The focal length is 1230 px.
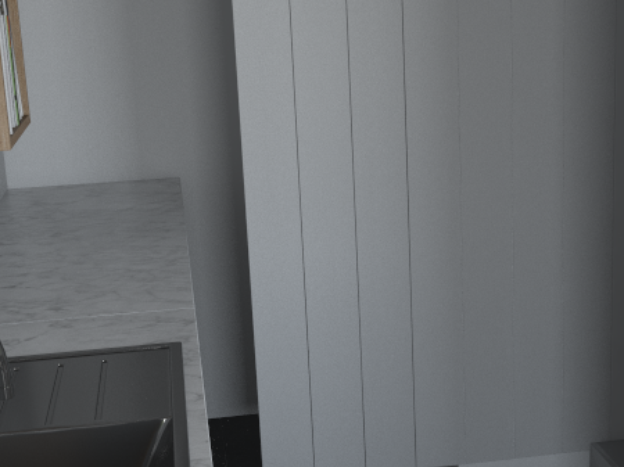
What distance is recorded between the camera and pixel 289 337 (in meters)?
3.50

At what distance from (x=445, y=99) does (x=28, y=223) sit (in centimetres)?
126

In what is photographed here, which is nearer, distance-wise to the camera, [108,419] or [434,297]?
[108,419]

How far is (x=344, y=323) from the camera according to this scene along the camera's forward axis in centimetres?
352

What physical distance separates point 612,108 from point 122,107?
1644mm

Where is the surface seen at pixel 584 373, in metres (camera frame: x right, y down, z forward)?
(0.82, 0.42, 3.65)

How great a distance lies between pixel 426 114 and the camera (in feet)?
11.2

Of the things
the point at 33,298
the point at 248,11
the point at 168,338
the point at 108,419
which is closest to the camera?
the point at 108,419

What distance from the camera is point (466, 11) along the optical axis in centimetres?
336

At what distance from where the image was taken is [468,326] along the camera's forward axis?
3.57 m

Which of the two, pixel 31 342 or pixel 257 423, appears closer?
pixel 31 342

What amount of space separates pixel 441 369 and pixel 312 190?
0.66 metres

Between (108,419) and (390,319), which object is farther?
(390,319)

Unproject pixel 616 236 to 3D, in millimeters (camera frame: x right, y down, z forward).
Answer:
(896, 8, 3561)

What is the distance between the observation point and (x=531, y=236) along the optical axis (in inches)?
139

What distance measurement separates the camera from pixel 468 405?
11.9 feet

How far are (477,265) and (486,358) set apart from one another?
287mm

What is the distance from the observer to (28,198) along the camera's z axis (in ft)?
13.1

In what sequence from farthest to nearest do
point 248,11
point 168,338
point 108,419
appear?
1. point 248,11
2. point 168,338
3. point 108,419

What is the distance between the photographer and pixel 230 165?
425 centimetres

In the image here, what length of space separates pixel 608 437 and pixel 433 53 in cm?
131

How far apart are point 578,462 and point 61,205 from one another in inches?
70.3

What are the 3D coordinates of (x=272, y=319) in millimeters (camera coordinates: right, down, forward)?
(-111, 245, 3488)
